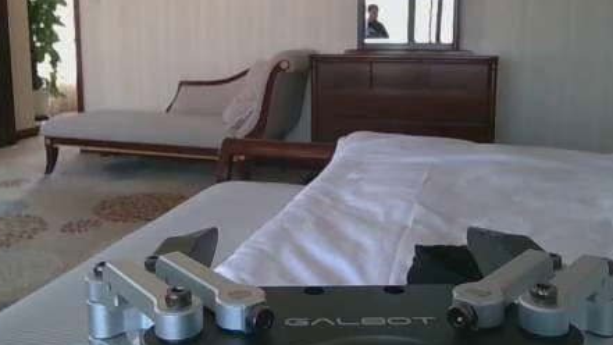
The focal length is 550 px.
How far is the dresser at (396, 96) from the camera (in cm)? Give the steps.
Physical size ≈ 113.3 cm
Edges: (312, 96), (495, 96)
Apparent size = 495 − 312 = 183 px
Depth = focal length × physical size ÷ apparent size = 550 × 113.3 ÷ 183 = 340.5 cm
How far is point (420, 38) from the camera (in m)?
3.78
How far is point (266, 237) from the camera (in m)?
1.00
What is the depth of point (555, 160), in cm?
160.1
